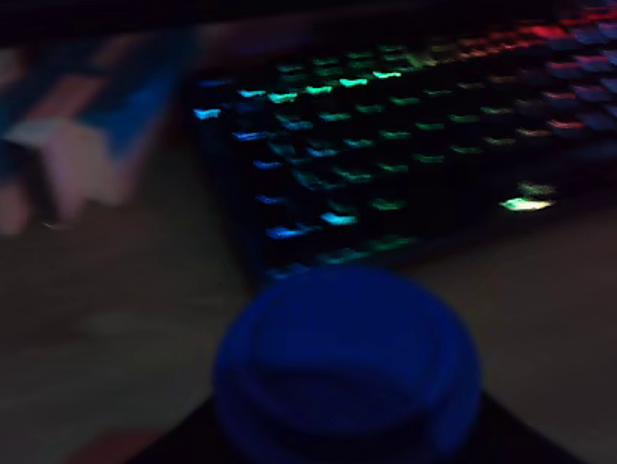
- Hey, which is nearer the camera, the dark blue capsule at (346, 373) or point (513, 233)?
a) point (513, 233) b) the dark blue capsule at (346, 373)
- b) the dark blue capsule at (346, 373)
